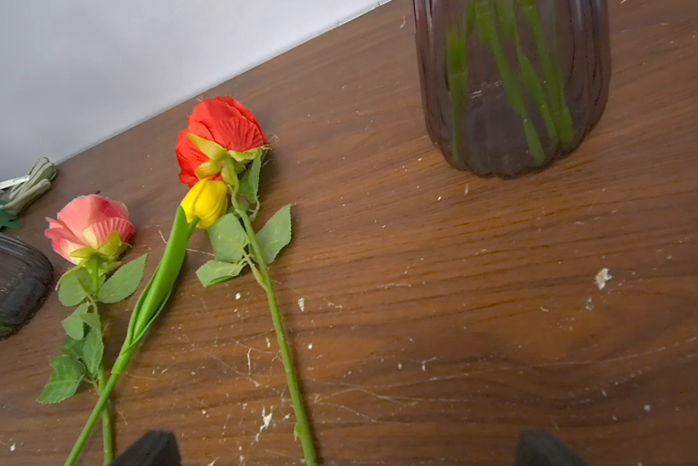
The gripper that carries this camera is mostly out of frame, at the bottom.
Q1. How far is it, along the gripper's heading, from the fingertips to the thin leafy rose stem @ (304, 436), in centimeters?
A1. About 6.9 cm, forward only.

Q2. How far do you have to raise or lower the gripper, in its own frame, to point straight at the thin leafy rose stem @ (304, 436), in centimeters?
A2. It's 8.6 cm down.

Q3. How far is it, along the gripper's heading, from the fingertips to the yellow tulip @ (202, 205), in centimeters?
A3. About 23.5 cm, forward only.

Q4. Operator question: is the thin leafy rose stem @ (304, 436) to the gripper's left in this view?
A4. yes

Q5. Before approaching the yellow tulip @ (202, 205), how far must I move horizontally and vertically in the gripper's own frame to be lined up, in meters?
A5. You'd move 0.108 m to the left and 0.029 m down.

